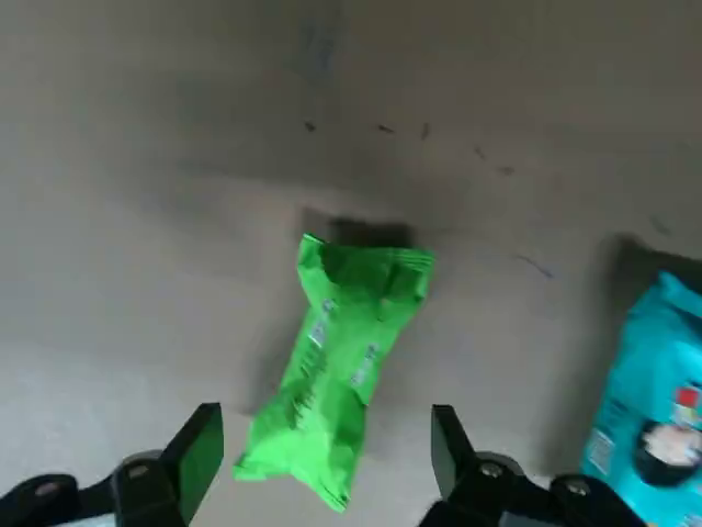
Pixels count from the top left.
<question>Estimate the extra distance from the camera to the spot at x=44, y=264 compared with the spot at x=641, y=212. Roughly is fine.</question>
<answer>3 centimetres</answer>
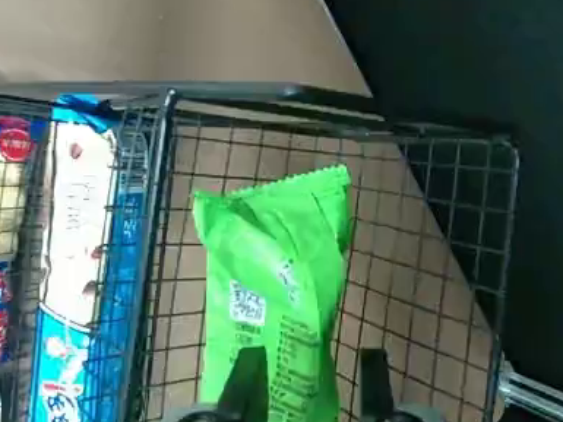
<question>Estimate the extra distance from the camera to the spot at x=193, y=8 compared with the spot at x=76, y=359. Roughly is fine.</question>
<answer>22 centimetres</answer>
